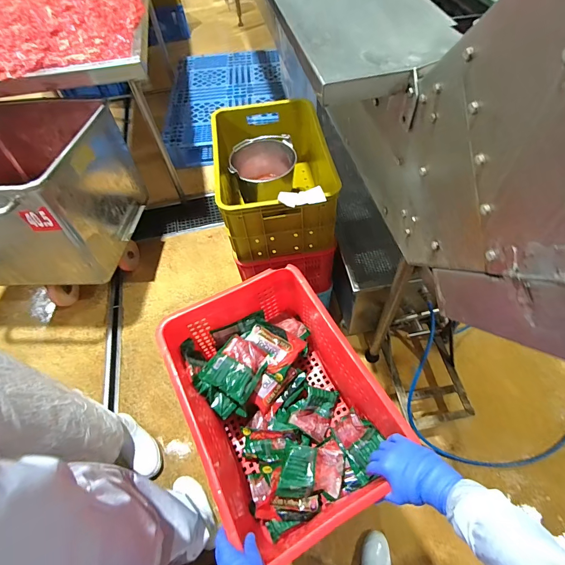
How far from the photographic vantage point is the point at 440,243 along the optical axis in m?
0.63

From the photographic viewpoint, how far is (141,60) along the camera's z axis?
1373mm

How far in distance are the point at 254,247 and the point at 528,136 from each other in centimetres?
78.9

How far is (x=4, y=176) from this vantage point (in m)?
1.57

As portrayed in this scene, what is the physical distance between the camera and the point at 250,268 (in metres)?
1.16

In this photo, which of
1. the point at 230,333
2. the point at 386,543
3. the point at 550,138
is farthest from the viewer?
the point at 386,543

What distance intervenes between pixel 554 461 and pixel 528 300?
115.2cm

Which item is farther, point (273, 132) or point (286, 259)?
point (273, 132)

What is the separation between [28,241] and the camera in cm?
123.2

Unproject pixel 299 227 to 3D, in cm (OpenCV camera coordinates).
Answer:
(5.3, -16.9, 104.4)

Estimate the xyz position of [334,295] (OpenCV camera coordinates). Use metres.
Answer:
(0.238, 0.064, 1.503)

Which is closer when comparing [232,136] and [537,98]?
[537,98]

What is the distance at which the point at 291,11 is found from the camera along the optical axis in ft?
2.46

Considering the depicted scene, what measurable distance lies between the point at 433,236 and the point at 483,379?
1004 mm

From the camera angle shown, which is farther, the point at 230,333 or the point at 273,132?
the point at 273,132

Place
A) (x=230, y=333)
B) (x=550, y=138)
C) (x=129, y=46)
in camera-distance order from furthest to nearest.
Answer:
1. (x=129, y=46)
2. (x=230, y=333)
3. (x=550, y=138)

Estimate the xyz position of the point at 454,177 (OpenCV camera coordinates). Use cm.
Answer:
(28.1, -16.9, 54.1)

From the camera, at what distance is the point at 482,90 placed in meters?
0.45

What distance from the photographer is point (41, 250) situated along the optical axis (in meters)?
1.27

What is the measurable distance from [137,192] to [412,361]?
151.2 centimetres

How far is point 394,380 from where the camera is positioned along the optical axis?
128.1 centimetres

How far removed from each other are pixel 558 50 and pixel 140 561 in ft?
2.85

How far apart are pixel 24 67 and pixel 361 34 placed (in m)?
1.30
